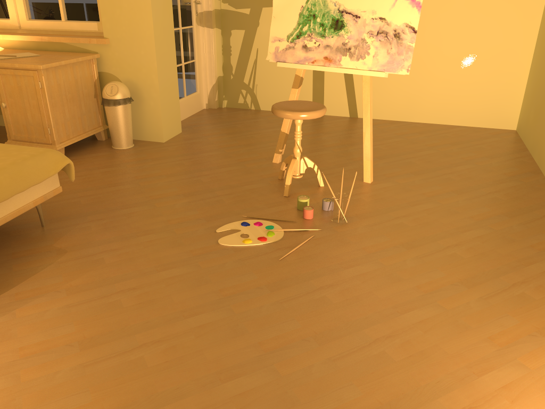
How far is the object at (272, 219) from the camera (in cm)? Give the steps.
Endpoints: (242, 216), (295, 221)
Physical span ≈ 30.6 cm
Apparent span = √((295 − 242)² + (221 − 216)²) = 53 px
Focal length ≈ 470 px
Depth = focal length × physical span / apparent span = 470 × 30.6 / 53 = 271.4 cm
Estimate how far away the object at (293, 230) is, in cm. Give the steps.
Endpoints: (273, 229), (320, 229)
Physical span ≈ 26.3 cm
Apparent span = 320 − 273 = 47 px
Depth = focal length × physical span / apparent span = 470 × 26.3 / 47 = 263.0 cm
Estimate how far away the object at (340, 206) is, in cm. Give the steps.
Endpoints: (340, 194), (347, 222)
Physical span ≈ 16.9 cm
Apparent span = √((347 − 340)² + (222 − 194)²) = 29 px
Depth = focal length × physical span / apparent span = 470 × 16.9 / 29 = 273.9 cm
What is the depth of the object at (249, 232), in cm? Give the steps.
Endpoints: (218, 239), (283, 233)
Physical span ≈ 36.2 cm
Apparent span = √((283 − 218)² + (239 − 233)²) = 65 px
Depth = focal length × physical span / apparent span = 470 × 36.2 / 65 = 261.8 cm
